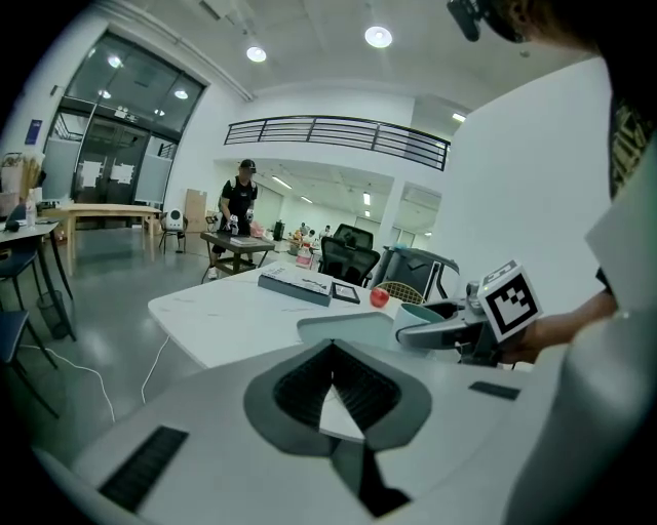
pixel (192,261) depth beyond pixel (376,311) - 5 feet
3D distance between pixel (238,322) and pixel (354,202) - 15 feet
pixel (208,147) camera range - 11 feet
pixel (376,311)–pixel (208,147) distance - 20 feet
